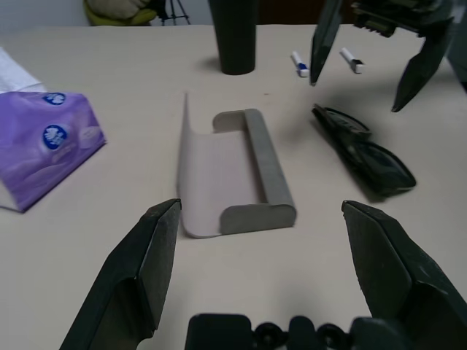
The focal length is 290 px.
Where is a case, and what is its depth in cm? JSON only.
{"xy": [233, 172], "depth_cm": 27.5}
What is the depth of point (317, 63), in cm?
22.0
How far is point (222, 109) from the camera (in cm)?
38.1
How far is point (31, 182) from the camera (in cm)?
25.5
